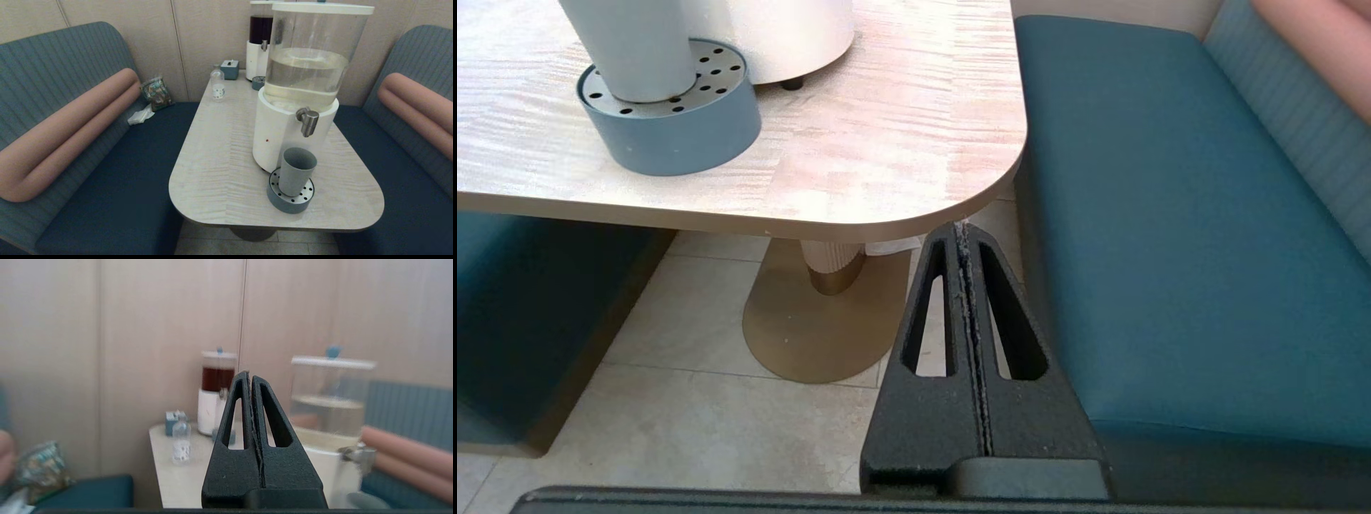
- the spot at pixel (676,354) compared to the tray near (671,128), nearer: The tray near (671,128).
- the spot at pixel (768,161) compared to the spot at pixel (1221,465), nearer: The spot at pixel (768,161).
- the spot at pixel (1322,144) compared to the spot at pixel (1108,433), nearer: The spot at pixel (1108,433).
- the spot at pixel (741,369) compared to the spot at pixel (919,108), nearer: The spot at pixel (919,108).
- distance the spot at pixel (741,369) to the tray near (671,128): 0.816 m.
